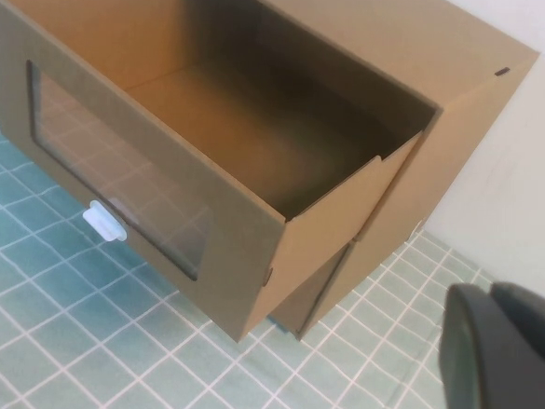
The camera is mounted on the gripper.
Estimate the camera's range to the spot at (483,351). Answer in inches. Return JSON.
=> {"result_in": 3.2}
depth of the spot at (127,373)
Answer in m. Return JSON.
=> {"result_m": 0.486}
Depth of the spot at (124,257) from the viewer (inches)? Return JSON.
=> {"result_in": 23.4}
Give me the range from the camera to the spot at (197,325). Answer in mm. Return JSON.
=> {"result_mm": 555}
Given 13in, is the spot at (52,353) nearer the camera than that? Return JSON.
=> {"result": false}
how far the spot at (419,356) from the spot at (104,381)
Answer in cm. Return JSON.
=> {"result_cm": 34.3}
